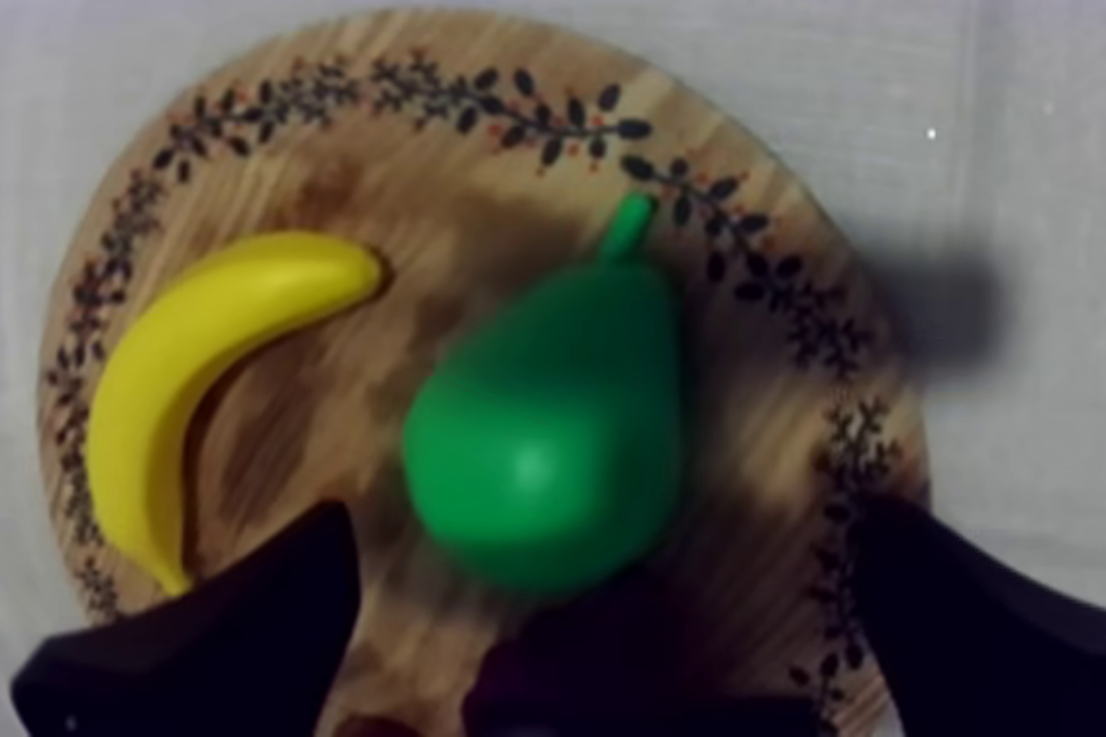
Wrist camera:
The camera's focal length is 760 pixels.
How wide does the pear at (550, 451) measure? A rough figure will do. Answer: 8 cm
How far back from the lens is the pear at (550, 451)? A rough figure will do. Answer: 16 cm
How far from the board at (520, 175) is the pear at (550, 451)? A rough figure will do. Answer: 8 cm
